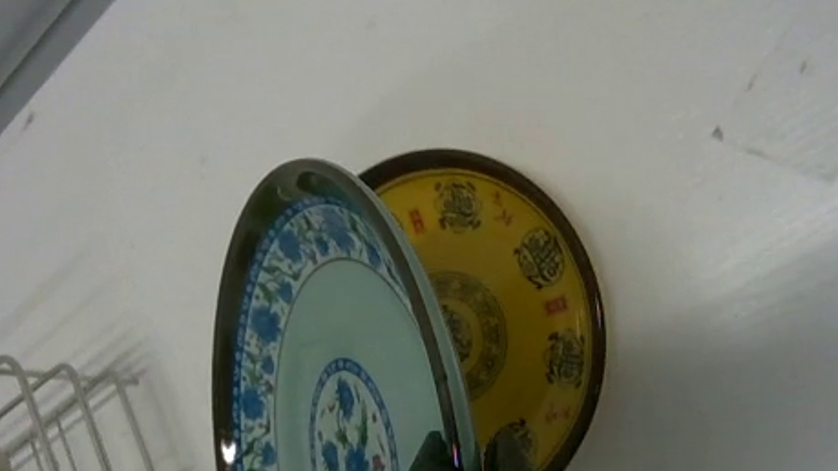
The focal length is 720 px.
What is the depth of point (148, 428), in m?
0.40
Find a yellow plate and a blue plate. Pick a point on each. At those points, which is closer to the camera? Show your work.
Yellow plate: pixel (523, 303), depth ≈ 27.5 cm
Blue plate: pixel (329, 397), depth ≈ 19.4 cm
Depths: 19.4 < 27.5
Closer: blue plate
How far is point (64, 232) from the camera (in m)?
0.42
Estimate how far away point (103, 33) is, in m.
0.40
